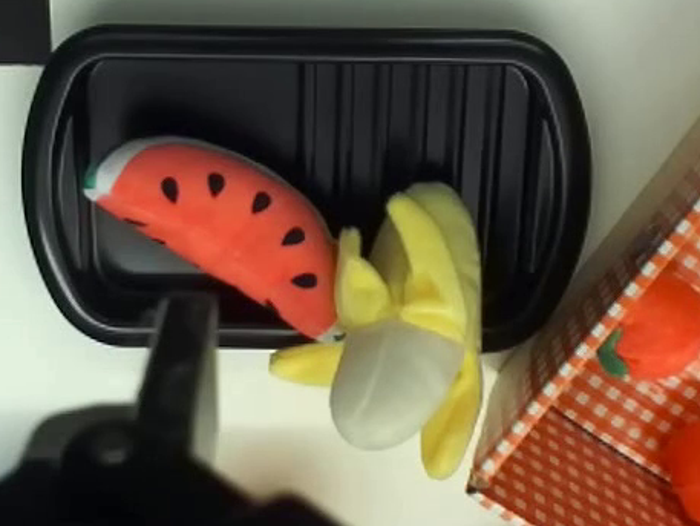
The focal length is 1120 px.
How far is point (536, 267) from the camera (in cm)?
52.4
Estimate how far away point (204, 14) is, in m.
0.52
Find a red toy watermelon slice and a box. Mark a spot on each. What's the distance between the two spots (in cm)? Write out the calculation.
Red toy watermelon slice: pixel (207, 204), depth ≈ 49.3 cm
Box: pixel (569, 480), depth ≈ 52.0 cm
Gap across the image ≈ 20.9 cm
Depth gap = 52.0 - 49.3 = 2.7 cm
Distance = sqrt(gap across the image^2 + depth gap^2) = sqrt(20.9^2 + 2.7^2) = 21.1 cm
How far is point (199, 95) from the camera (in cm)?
52.5
